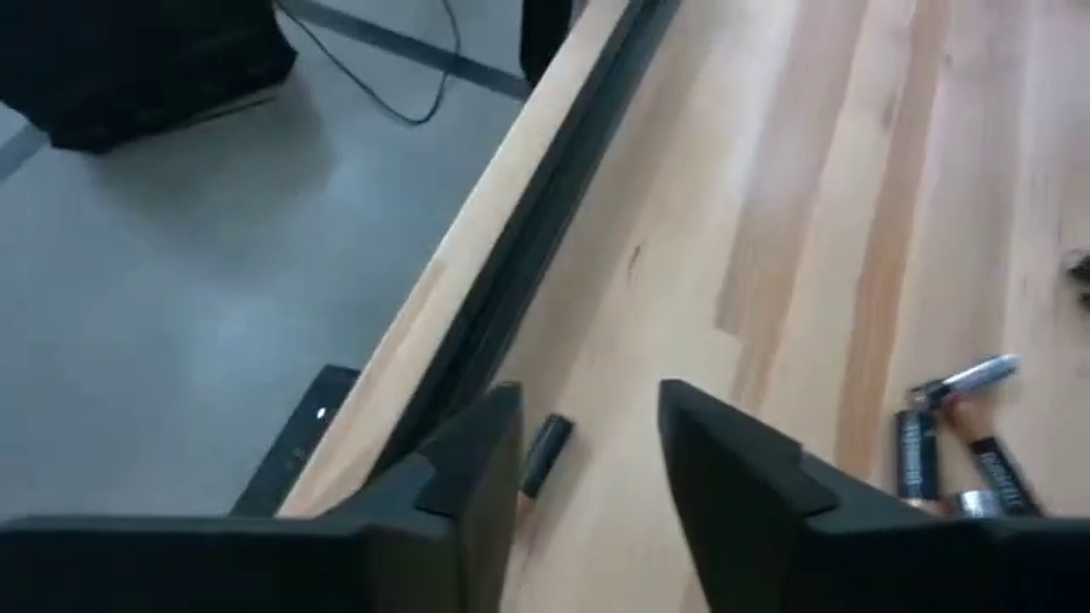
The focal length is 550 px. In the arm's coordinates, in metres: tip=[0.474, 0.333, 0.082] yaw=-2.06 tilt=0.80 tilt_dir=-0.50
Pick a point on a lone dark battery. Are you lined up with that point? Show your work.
Lone dark battery: at (544, 452)
Going straight down, the gripper lands at: (575, 478)
Offset right in the image ~ -0.010 m
Offset up in the image ~ 0.008 m
Image right, in the arm's axes = (cos(yaw), sin(yaw)) = (cos(-2.06), sin(-2.06)) = (-0.470, -0.883)
Image up, in the arm's axes = (-sin(yaw), cos(yaw)) = (0.883, -0.470)
Move = offset right * image right + offset up * image up = -0.010 * (-0.470, -0.883) + 0.008 * (0.883, -0.470) = (0.012, 0.005) m
Target = tip + move = (0.474, 0.333) + (0.012, 0.005) = (0.486, 0.338) m
Distance to move = sqrt(0.012**2 + 0.005**2) = 0.013 m
Lined up (within 0.02 m)? 0.013 < 0.02, so yes
